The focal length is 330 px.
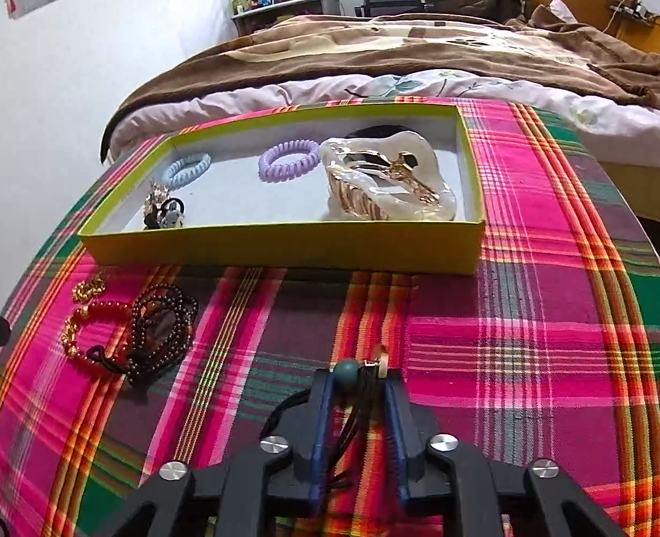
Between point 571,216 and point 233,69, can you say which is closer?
point 571,216

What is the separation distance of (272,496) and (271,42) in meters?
1.093

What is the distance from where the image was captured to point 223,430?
123 mm

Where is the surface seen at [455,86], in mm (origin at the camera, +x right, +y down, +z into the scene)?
(218, -334, 505)

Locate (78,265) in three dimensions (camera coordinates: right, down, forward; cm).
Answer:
(-22.9, -0.8, 23.8)

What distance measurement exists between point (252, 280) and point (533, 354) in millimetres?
146

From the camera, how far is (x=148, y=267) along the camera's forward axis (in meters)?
0.209

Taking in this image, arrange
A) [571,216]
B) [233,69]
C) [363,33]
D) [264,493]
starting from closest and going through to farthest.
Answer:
[264,493], [571,216], [233,69], [363,33]

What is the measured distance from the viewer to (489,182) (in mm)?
205

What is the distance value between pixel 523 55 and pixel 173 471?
3.575 feet

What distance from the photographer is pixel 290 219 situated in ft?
0.676

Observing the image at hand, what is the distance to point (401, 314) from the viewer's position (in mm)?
147

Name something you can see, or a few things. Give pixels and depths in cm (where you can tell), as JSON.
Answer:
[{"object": "table", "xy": [546, 313], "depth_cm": 13.1}, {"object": "lilac tie", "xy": [288, 159]}, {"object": "cord necklace", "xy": [352, 375]}, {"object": "big clip", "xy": [390, 183], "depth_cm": 16.0}, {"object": "box", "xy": [304, 245], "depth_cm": 16.2}]

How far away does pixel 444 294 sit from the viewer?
15.0 centimetres

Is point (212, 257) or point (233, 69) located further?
point (233, 69)

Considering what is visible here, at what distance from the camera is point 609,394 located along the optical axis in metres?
0.097

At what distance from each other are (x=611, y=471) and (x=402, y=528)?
0.285ft

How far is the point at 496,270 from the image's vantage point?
15.4 cm
